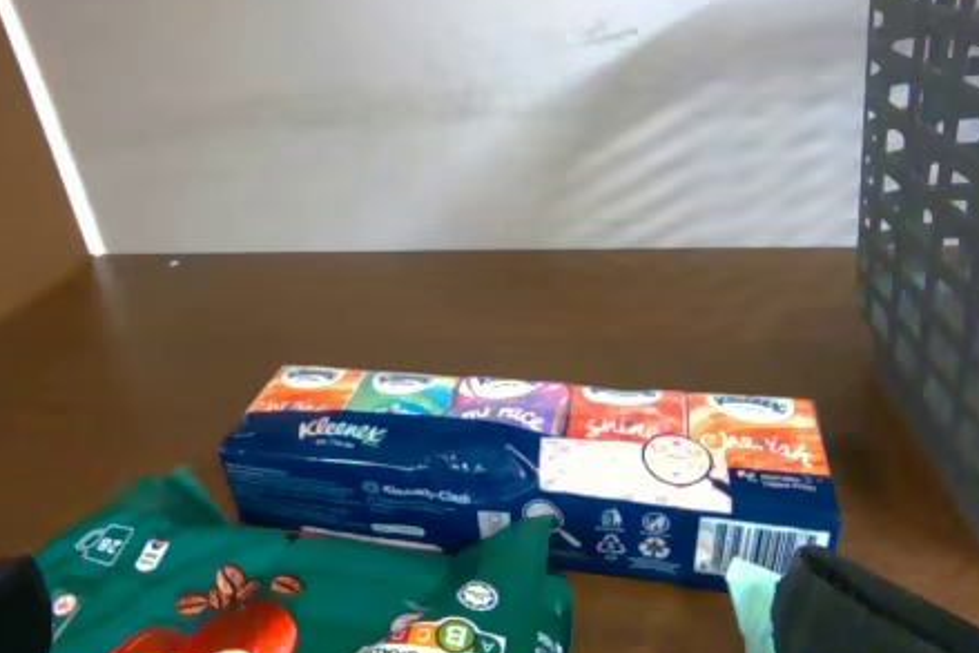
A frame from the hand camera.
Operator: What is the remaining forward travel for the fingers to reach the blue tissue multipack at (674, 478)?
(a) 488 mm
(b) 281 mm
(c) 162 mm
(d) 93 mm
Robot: c
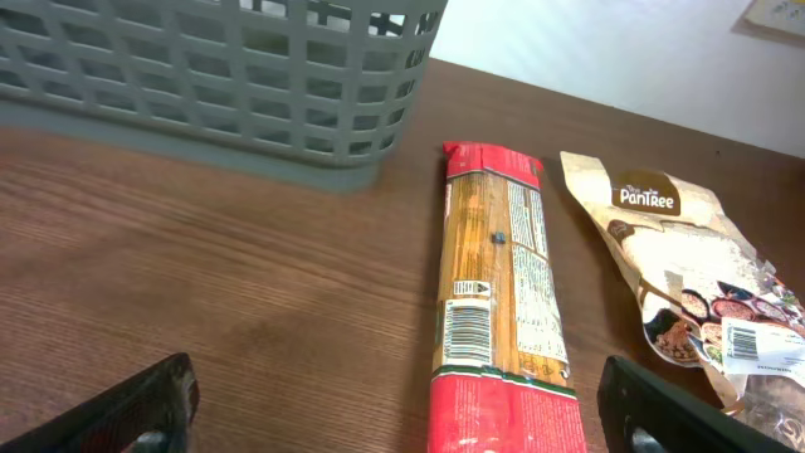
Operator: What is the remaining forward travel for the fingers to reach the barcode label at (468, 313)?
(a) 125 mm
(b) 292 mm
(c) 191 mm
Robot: a
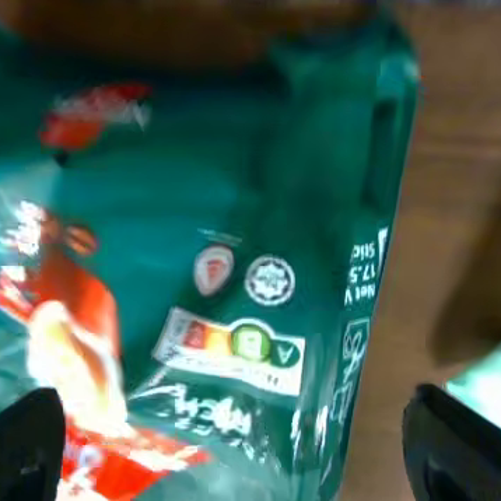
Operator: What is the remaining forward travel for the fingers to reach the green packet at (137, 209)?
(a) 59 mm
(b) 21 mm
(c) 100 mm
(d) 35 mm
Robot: a
